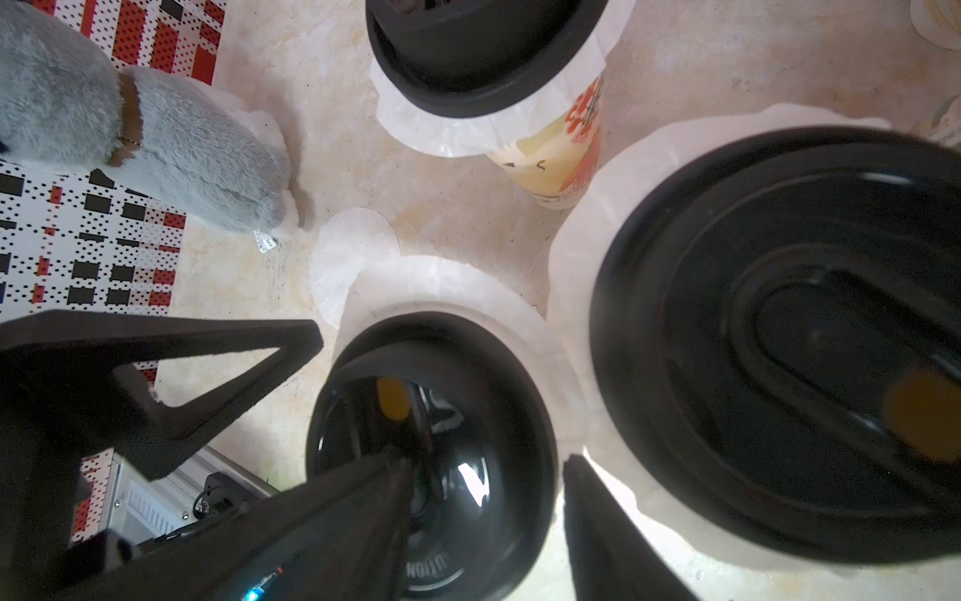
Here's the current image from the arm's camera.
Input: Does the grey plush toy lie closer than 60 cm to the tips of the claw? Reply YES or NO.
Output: YES
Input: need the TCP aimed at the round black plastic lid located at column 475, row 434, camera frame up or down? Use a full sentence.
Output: To aim directly at the round black plastic lid located at column 475, row 434, the end effector must shift, in its own camera frame, up.
